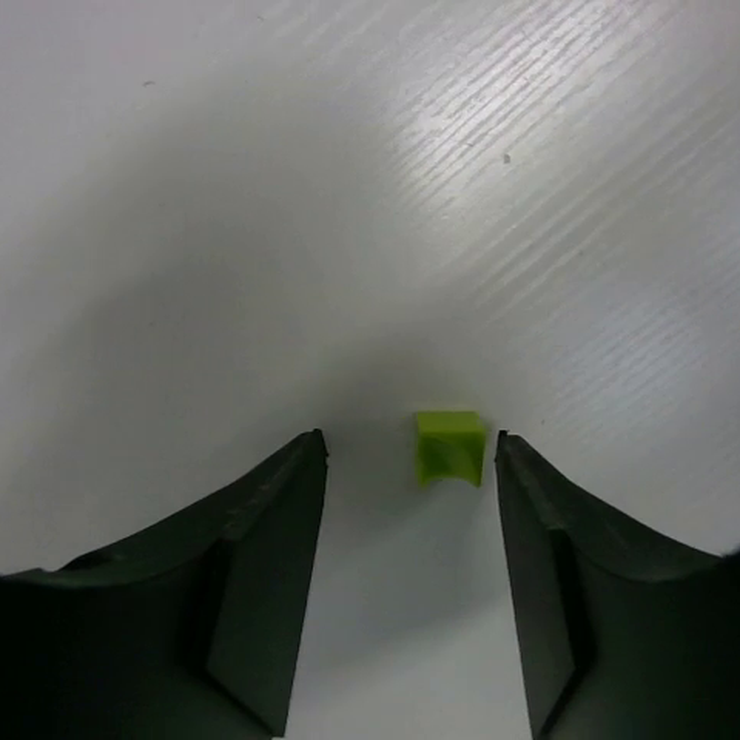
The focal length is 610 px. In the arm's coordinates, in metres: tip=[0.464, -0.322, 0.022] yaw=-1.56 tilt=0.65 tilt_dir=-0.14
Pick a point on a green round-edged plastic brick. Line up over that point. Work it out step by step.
Green round-edged plastic brick: at (449, 435)
Going straight down, the gripper lands at: (408, 445)
Offset right in the image ≈ 0.009 m
Offset up in the image ≈ 0.003 m
Image right, in the arm's axes = (cos(yaw), sin(yaw)) = (cos(-1.56), sin(-1.56)) = (0.011, -1.000)
Image up, in the arm's axes = (-sin(yaw), cos(yaw)) = (1.000, 0.011)
Move = offset right × image right + offset up × image up = 0.009 × (0.011, -1.000) + 0.003 × (1.000, 0.011) = (0.003, -0.009) m
New position = tip + move = (0.464, -0.322) + (0.003, -0.009) = (0.467, -0.331) m
Length of the move = √(0.003² + (-0.009)²) = 0.009 m
Lined up before the move (within 0.02 m)? 0.009 < 0.02, so yes
